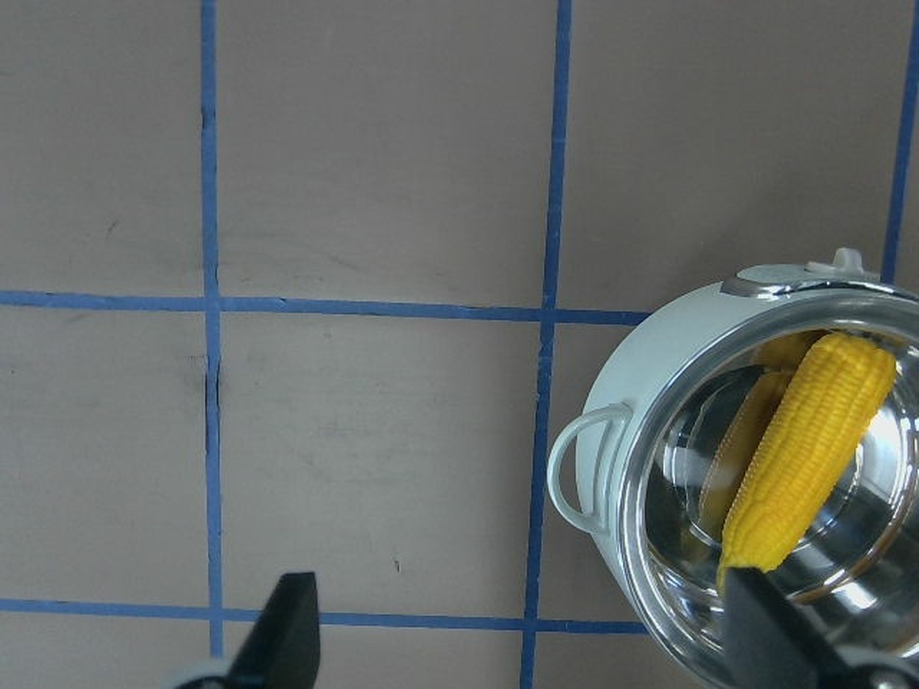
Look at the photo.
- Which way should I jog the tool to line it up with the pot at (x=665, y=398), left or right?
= right
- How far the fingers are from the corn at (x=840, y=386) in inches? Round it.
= 12
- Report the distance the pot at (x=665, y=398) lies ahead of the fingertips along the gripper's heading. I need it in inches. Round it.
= 7
